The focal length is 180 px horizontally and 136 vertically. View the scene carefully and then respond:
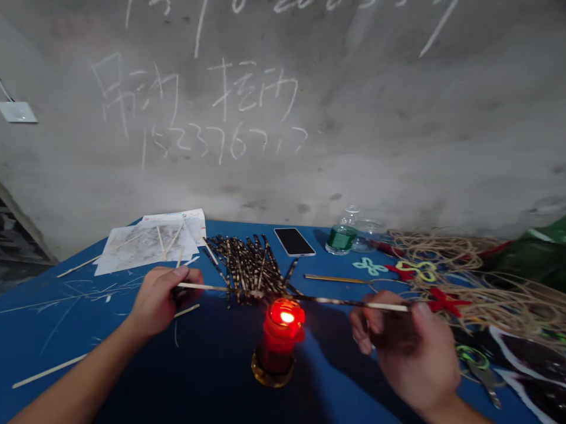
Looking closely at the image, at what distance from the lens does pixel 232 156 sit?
575 millimetres

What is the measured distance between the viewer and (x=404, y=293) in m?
0.439

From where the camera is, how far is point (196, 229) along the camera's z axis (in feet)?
1.930

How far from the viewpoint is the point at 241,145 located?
558 millimetres

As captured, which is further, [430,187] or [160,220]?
[430,187]

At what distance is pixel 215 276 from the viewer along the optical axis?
1.294ft

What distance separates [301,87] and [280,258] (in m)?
0.589

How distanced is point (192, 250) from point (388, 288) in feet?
1.561

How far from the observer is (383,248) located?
583mm

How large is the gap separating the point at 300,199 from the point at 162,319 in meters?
0.578

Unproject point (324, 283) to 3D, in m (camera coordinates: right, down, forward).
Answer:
(0.084, 0.205, 0.427)

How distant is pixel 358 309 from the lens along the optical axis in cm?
21.3

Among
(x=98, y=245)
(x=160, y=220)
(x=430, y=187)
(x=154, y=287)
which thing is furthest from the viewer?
(x=430, y=187)

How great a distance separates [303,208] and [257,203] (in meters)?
0.170

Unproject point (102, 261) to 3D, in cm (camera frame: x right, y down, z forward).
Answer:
(-43.9, 16.1, 37.2)

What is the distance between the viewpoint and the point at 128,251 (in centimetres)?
42.1

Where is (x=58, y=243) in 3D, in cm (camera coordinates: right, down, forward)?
(-117.1, 22.0, 74.8)

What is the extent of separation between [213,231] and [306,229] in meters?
0.318

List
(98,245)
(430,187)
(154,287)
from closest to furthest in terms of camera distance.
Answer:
(154,287), (98,245), (430,187)

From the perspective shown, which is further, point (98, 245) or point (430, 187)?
point (430, 187)

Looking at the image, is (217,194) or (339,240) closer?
(339,240)

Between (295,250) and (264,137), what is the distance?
0.446m

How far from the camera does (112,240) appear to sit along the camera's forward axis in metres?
0.453
